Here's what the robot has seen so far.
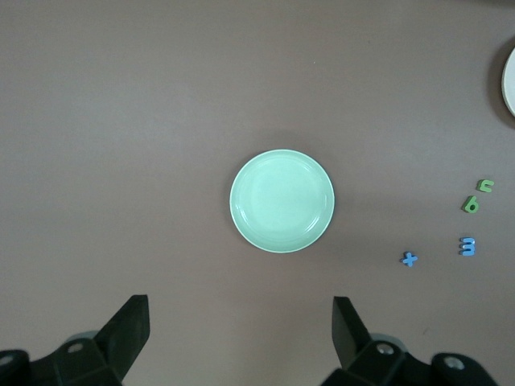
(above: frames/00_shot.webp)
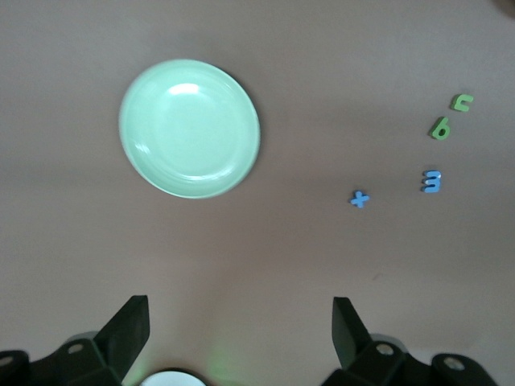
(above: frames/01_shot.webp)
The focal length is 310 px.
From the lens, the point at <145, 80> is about 43.1 cm away.
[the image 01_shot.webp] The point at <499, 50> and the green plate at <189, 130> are 46.8 cm apart.
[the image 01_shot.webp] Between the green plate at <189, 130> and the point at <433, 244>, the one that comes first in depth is the green plate at <189, 130>.
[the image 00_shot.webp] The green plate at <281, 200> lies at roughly 61.8 cm from the camera.
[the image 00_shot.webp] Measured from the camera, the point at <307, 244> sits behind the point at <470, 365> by 51.3 cm.
